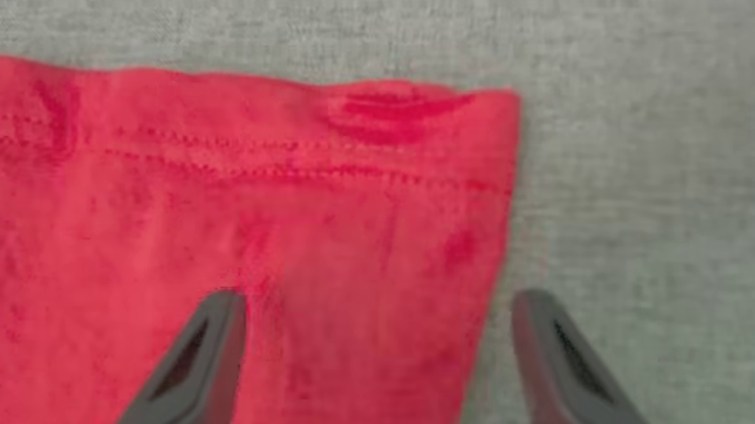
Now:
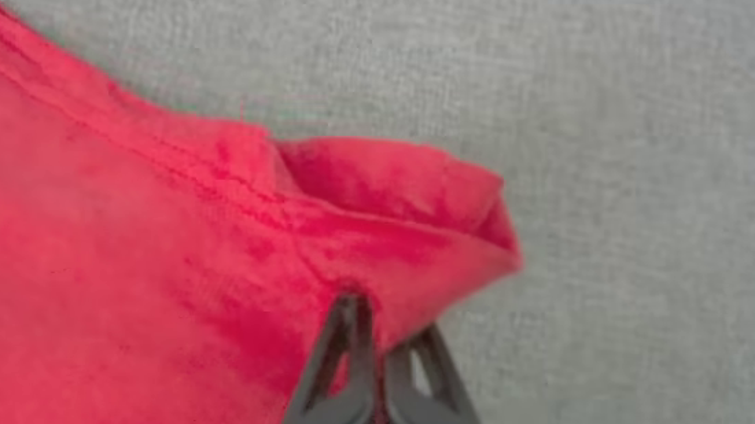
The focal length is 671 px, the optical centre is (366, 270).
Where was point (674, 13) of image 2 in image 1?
out of view
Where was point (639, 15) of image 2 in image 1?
out of view
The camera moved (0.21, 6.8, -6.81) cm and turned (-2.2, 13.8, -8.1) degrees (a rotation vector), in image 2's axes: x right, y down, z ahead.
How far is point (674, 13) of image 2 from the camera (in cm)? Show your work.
In image 1: out of view, so can't triangulate
Depth ≈ 20.9 cm
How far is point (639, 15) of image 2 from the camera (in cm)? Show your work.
In image 1: out of view, so can't triangulate
Depth ≈ 20.7 cm
